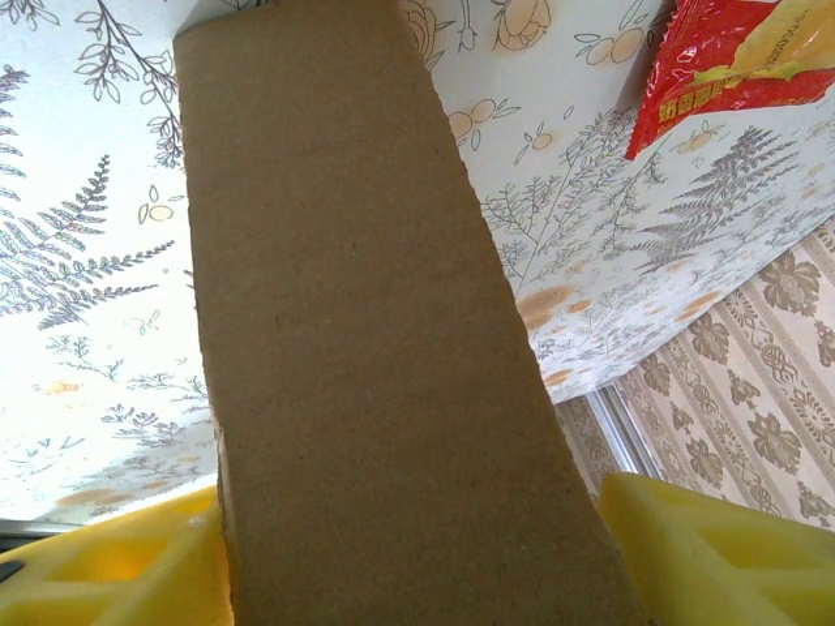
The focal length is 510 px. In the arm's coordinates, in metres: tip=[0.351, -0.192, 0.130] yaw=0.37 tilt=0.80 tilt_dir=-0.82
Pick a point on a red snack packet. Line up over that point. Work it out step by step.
Red snack packet: pixel (732, 55)
Going straight down, the gripper lands at: (273, 76)
Gap right in the picture ≈ 0.143 m
Gap up in the picture ≈ -0.022 m (as if seen from straight overhead; perspective puts the point's pixel above the landing spot)
Picture right, in the arm's axes = (cos(yaw), sin(yaw)) = (cos(0.37), sin(0.37)) = (0.932, 0.362)
Picture up, in the arm's axes = (-sin(yaw), cos(yaw)) = (-0.362, 0.932)
Move = gap right × picture right + gap up × picture up = 0.143 × (0.932, 0.362) + (-0.022) × (-0.362, 0.932) = (0.141, 0.031) m
Goal = tip + move = (0.351, -0.192) + (0.141, 0.031) = (0.492, -0.161) m
Length of the move = √(0.141² + 0.031²) = 0.144 m
Already lined up (within 0.02 m)? 0.144 ≥ 0.02, so no
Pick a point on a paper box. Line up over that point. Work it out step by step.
Paper box: pixel (405, 488)
Going straight down, the gripper lands at: (273, 76)
Gap right in the picture ≈ -0.003 m
Gap up in the picture ≈ 0.026 m (as if seen from straight overhead; perspective puts the point's pixel below the landing spot)
Picture right, in the arm's axes = (cos(yaw), sin(yaw)) = (cos(0.37), sin(0.37)) = (0.932, 0.362)
Picture up, in the arm's axes = (-sin(yaw), cos(yaw)) = (-0.362, 0.932)
Move = gap right × picture right + gap up × picture up = -0.003 × (0.932, 0.362) + 0.026 × (-0.362, 0.932) = (-0.012, 0.023) m
Goal = tip + move = (0.351, -0.192) + (-0.012, 0.023) = (0.339, -0.169) m
Length of the move = √((-0.012)² + 0.023²) = 0.026 m
Already lined up (within 0.02 m)? 0.026 ≥ 0.02, so no
